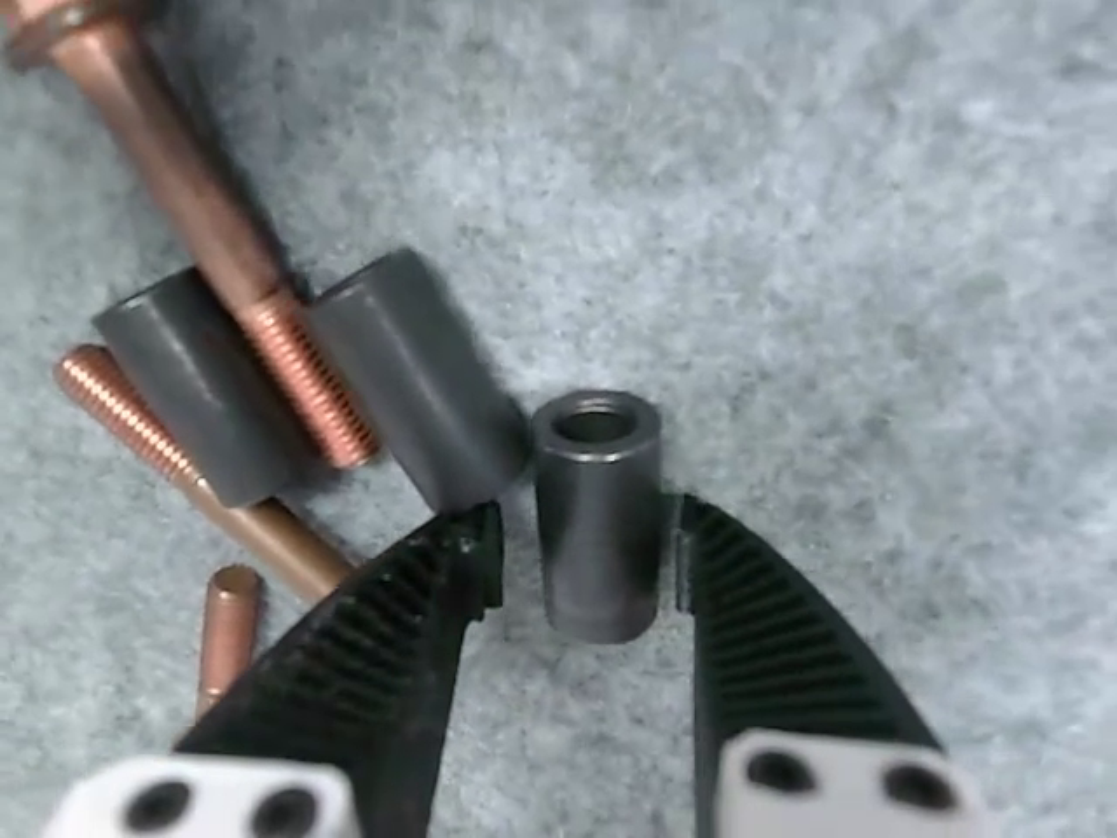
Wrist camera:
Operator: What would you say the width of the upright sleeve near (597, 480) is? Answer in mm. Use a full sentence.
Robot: The true width of the upright sleeve near (597, 480) is 20 millimetres.
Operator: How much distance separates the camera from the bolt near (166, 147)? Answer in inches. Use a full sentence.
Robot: The camera sees the bolt near (166, 147) at a depth of 4.1 inches.
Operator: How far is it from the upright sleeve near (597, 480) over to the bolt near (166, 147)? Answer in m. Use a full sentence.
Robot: Between the upright sleeve near (597, 480) and the bolt near (166, 147), the distance is 0.072 metres.
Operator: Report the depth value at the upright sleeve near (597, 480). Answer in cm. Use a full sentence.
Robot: The upright sleeve near (597, 480) appears at a camera distance of 11.1 centimetres.
